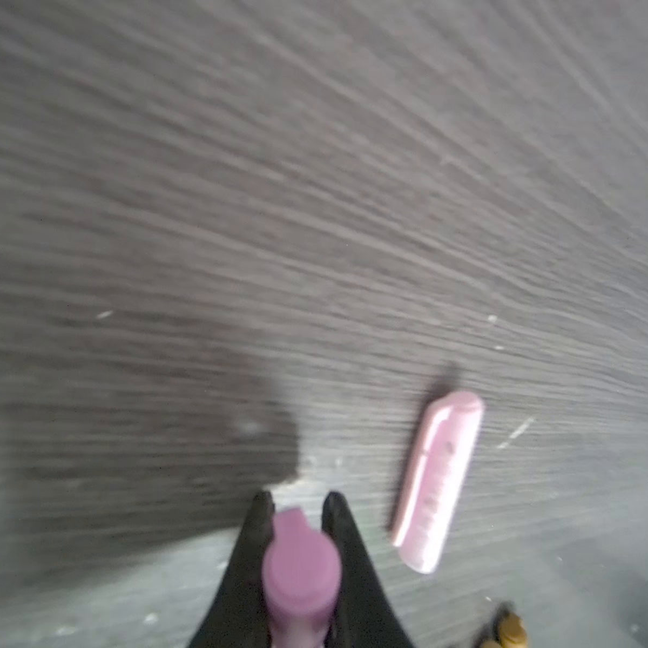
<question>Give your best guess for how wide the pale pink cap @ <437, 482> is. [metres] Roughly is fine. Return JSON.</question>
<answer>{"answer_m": 0.02}</answer>
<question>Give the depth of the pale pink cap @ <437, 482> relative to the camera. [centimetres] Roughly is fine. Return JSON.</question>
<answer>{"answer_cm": 12}</answer>
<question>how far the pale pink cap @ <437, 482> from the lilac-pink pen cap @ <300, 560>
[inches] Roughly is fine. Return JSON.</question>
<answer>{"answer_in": 3}</answer>
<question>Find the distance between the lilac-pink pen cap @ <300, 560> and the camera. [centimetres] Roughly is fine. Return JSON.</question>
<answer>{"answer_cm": 6}</answer>
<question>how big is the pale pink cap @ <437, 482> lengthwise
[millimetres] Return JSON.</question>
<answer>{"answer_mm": 61}</answer>
